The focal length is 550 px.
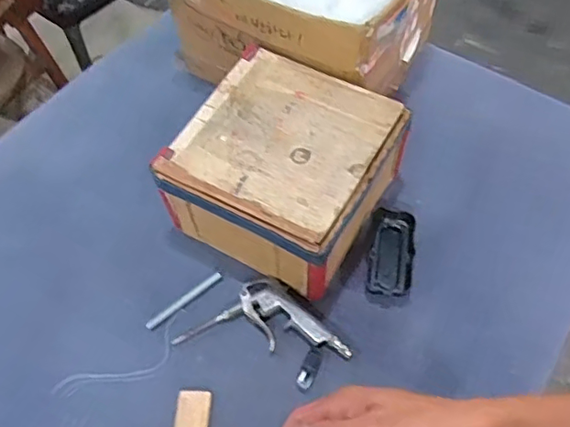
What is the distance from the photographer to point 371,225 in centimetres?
68.8

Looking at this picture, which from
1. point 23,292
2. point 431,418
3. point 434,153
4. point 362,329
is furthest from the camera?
point 434,153

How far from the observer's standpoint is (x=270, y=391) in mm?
598

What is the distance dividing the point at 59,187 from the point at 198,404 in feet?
1.216

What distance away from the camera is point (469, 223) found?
71.5 cm

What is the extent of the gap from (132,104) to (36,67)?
772mm

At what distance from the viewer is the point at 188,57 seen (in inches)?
32.48

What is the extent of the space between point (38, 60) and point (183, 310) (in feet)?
3.492

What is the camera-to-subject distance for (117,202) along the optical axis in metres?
0.748

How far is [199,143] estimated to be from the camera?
0.613 meters

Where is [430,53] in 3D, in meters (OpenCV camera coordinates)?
(0.226, -0.249, 0.863)

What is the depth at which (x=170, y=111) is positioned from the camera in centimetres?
83.2

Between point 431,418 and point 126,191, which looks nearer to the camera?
point 431,418

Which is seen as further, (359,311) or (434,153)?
(434,153)

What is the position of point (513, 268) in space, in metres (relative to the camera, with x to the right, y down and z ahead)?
(0.281, 0.068, 0.682)

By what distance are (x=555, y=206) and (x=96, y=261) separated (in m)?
0.587

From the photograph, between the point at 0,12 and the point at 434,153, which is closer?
the point at 434,153

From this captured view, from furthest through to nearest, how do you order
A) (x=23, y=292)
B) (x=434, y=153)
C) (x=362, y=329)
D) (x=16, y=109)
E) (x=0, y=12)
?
(x=16, y=109) → (x=0, y=12) → (x=434, y=153) → (x=23, y=292) → (x=362, y=329)

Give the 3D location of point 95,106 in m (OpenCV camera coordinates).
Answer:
(-0.273, -0.154, 0.798)

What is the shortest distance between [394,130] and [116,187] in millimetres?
384

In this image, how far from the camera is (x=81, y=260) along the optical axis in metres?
0.702

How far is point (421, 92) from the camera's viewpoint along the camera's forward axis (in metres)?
0.829

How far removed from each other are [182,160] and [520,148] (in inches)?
18.12
